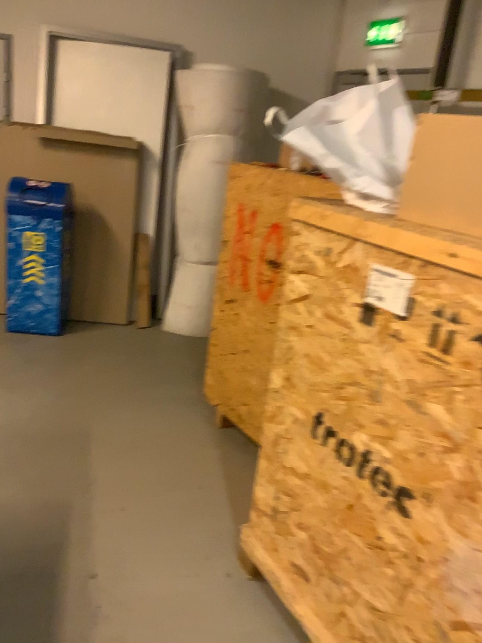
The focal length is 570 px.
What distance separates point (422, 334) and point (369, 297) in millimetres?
193

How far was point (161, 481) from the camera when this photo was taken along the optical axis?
8.57ft

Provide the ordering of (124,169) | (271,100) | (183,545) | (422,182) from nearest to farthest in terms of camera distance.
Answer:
1. (422,182)
2. (183,545)
3. (124,169)
4. (271,100)

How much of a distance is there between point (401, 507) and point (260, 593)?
86 centimetres

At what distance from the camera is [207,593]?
1.99m

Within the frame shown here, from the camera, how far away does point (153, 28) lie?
4355mm

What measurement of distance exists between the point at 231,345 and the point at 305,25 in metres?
3.06

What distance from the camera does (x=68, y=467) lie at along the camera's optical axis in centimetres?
261

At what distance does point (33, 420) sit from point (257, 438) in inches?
46.2

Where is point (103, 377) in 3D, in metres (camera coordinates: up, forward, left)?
(-0.35, 3.60, 0.87)

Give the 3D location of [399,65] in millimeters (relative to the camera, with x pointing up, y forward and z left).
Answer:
(1828, 4012, -1128)

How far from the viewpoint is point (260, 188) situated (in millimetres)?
2628

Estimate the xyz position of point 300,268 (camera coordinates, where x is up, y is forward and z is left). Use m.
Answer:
(0.16, 1.72, -0.18)

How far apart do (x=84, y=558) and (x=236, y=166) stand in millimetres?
1868

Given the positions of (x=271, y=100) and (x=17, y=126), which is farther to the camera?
(x=271, y=100)

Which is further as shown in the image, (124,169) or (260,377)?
(124,169)

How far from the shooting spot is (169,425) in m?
3.12

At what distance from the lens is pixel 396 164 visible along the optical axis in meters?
1.60

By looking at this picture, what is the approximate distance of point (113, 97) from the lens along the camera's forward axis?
14.2 ft

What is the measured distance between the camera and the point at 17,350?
3.80 m

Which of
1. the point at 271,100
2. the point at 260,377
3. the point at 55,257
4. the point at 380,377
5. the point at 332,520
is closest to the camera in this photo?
the point at 380,377

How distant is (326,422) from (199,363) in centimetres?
239

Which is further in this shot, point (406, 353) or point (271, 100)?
point (271, 100)
